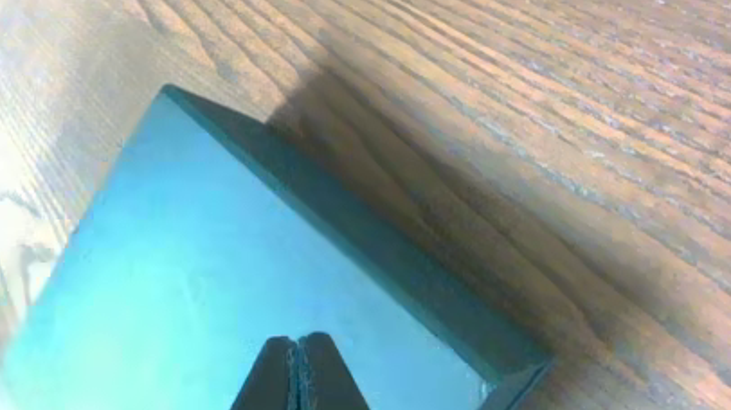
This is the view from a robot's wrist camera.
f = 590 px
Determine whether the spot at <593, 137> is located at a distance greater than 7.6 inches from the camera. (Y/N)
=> Y
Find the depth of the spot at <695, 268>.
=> The spot at <695, 268> sits 9.5 inches from the camera.
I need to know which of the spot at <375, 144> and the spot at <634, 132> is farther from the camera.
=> Between the spot at <375, 144> and the spot at <634, 132>, the greater distance from the camera belongs to the spot at <375, 144>.
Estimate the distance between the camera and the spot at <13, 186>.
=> Relative to the camera, the spot at <13, 186> sits at a depth of 18.6 inches.
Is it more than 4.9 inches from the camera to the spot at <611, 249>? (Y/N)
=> Y
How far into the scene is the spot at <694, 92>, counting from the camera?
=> Seen from the camera, the spot at <694, 92> lies at a depth of 9.8 inches.
